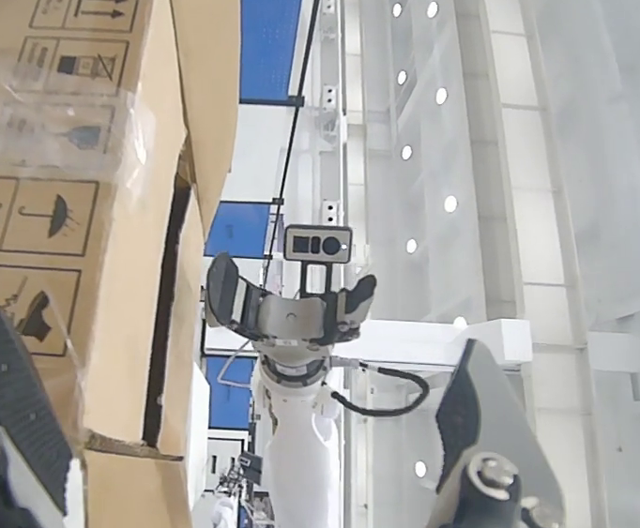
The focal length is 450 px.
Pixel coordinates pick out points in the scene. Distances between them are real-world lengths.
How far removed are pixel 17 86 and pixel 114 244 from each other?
0.289ft

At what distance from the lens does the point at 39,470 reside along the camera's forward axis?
0.08 meters

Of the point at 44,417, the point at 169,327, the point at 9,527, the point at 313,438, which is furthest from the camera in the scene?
the point at 313,438

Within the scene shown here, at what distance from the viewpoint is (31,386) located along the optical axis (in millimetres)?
92

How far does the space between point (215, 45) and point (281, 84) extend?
295.0 centimetres

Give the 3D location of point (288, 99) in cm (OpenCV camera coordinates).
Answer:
(-22.2, -111.5, 320.9)

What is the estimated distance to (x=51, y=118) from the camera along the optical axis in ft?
0.60

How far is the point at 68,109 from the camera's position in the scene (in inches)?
7.29

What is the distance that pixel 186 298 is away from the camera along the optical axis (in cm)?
40.0

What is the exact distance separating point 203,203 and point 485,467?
1.354ft

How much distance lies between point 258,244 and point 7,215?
526.0 cm

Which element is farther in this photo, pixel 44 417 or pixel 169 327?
pixel 169 327

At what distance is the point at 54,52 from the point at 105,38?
0.078 feet

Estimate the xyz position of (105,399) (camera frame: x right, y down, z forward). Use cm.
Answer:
(-8.6, 5.4, 16.6)

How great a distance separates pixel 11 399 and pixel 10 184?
0.401 ft

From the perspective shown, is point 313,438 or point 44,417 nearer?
point 44,417

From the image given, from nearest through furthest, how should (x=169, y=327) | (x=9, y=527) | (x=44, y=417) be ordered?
(x=9, y=527) → (x=44, y=417) → (x=169, y=327)

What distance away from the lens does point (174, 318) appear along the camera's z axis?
356 millimetres

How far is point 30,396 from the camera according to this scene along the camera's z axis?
3.53 inches

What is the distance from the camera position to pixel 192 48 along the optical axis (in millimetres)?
294

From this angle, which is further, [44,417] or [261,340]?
[261,340]

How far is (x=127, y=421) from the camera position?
19.3cm

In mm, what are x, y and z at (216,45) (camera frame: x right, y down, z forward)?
(-75, -159, 334)
